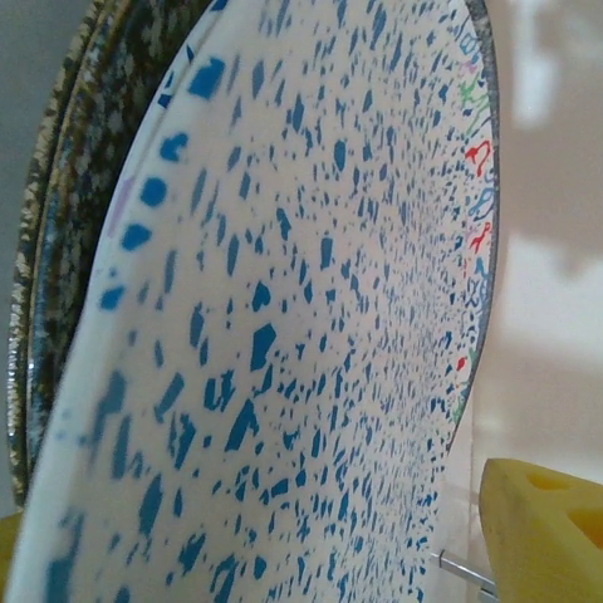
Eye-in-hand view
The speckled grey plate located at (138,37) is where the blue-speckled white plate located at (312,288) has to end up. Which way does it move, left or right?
Left.
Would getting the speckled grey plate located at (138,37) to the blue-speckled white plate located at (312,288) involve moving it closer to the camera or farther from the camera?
Farther.
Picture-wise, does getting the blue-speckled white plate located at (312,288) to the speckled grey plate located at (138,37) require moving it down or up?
Up.
